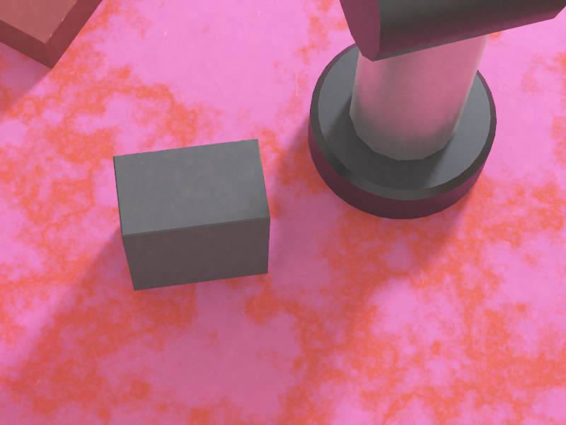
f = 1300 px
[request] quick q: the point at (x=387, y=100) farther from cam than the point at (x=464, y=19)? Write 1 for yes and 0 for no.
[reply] 1
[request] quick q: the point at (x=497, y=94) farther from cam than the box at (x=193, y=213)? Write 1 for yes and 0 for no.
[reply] 1
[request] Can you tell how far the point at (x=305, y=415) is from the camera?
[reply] 26.4 inches
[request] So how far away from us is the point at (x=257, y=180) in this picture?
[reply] 24.9 inches
